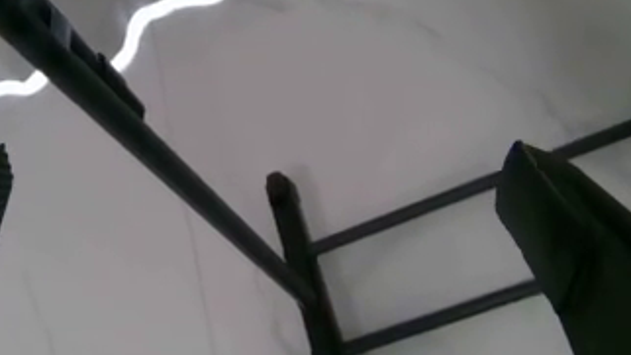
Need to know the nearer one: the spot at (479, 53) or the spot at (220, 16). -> The nearer one is the spot at (479, 53).
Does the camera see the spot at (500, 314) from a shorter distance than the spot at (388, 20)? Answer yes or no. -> yes
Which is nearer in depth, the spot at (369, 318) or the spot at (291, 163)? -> The spot at (369, 318), I think.
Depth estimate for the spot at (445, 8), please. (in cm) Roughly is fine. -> 98 centimetres, roughly.
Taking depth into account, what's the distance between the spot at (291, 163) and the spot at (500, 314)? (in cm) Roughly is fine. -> About 35 centimetres.
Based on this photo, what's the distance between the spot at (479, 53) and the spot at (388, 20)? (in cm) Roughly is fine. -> Straight line: 15 centimetres.
